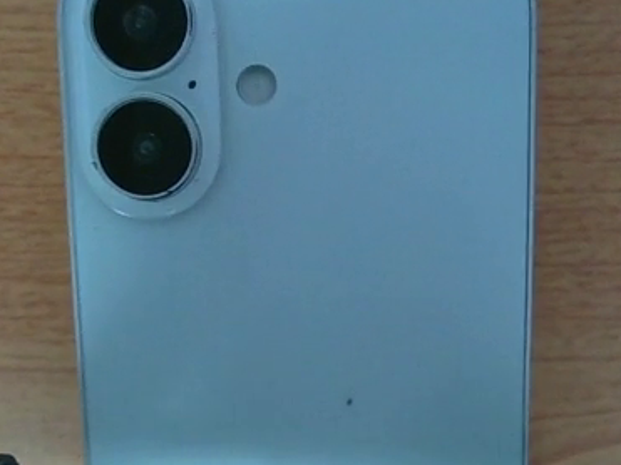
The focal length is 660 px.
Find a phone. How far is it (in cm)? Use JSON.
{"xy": [298, 107], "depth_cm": 9.8}
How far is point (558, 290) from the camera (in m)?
0.11
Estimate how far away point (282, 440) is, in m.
0.11
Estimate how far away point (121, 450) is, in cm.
10.6
